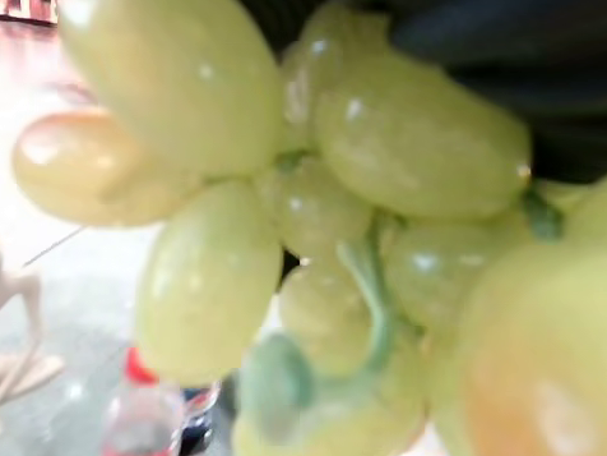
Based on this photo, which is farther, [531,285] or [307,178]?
[307,178]

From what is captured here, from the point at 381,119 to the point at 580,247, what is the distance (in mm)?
34

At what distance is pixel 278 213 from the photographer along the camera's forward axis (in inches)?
3.18

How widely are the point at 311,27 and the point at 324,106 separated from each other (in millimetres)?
14

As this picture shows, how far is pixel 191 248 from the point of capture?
7.6 cm

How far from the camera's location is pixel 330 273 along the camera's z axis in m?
0.085

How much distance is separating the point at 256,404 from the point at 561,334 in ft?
0.179

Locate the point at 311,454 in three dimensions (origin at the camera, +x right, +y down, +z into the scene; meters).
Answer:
(0.002, 0.043, 0.074)

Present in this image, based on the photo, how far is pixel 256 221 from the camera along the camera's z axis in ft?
0.265

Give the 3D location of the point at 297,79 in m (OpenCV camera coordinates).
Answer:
(-0.001, -0.026, 0.073)

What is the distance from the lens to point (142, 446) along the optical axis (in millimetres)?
292

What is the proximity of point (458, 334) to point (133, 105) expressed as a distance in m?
0.065

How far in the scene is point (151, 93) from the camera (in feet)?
0.211

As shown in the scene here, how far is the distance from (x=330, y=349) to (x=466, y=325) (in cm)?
2.8

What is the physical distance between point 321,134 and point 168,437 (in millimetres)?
304

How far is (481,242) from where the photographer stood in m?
0.066

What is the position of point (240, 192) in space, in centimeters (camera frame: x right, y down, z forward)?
(-1.3, -0.7, 8.1)

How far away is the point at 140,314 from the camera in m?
0.080

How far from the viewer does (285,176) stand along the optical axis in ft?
0.260
